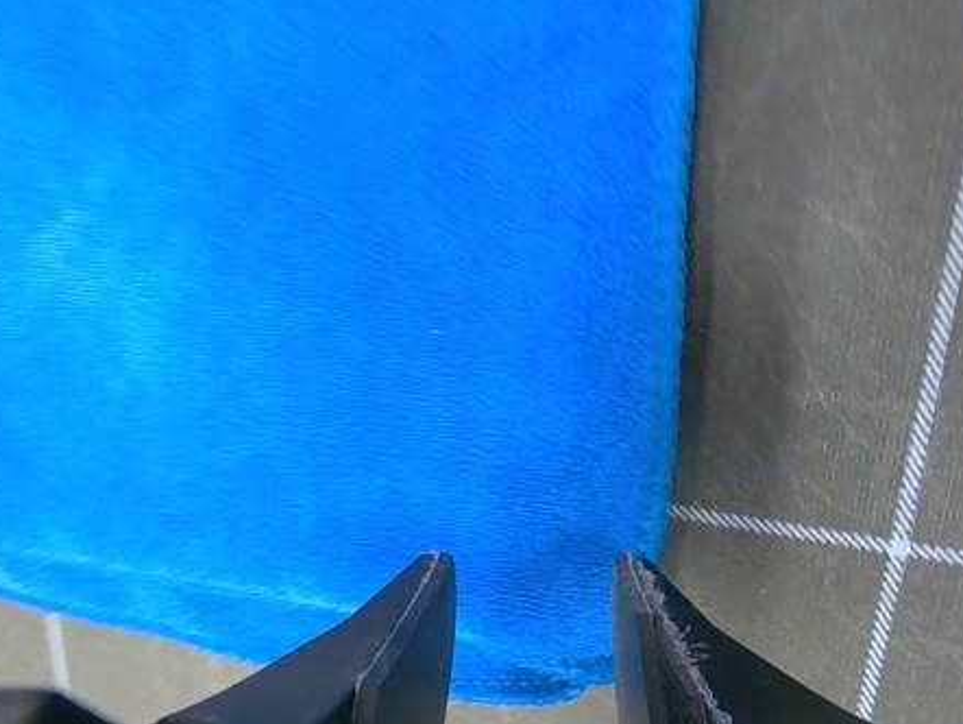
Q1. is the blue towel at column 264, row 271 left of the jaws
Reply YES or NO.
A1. YES

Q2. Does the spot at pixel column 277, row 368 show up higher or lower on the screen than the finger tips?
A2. The spot at pixel column 277, row 368 is higher in the camera image.

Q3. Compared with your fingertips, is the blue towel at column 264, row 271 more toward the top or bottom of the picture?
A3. The blue towel at column 264, row 271 is nearer the top of the picture than the fingertips.

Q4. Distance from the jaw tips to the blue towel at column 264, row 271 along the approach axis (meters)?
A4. Something like 0.063 m.

